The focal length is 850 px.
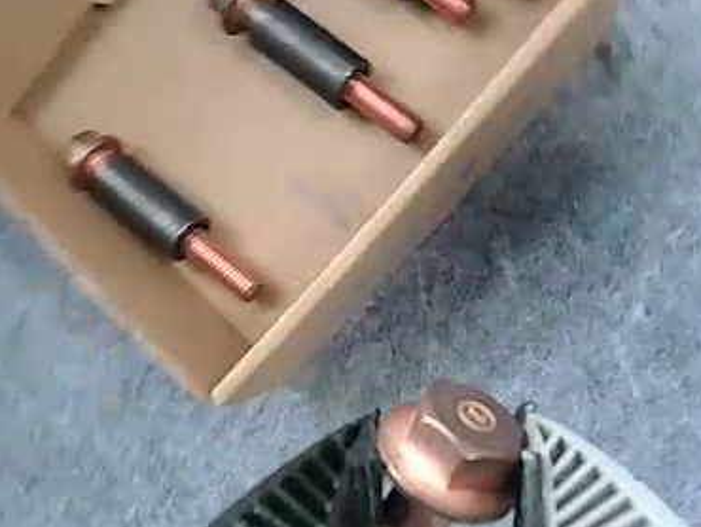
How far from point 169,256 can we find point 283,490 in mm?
181

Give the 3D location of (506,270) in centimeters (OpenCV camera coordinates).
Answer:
(4.8, 0.2, 26.0)

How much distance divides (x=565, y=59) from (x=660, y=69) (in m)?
0.037

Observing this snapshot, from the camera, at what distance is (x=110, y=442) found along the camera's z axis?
0.976 ft

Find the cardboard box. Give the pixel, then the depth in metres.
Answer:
[413,230], 0.246 metres

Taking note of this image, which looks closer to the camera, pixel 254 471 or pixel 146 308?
pixel 146 308

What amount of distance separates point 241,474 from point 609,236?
141 millimetres

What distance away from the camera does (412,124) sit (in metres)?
0.260

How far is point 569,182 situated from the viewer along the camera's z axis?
10.03 inches

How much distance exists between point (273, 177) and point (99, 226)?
0.182 ft

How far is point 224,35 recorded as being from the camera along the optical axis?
28.6 centimetres

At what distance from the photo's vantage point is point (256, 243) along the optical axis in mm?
281

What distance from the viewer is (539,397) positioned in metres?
0.256

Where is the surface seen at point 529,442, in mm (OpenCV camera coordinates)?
(25, 25, 117)

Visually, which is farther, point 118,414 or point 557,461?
point 118,414

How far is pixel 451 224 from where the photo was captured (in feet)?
0.869

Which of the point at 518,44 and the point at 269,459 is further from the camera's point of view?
the point at 269,459

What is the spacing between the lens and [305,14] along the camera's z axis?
27.8 cm
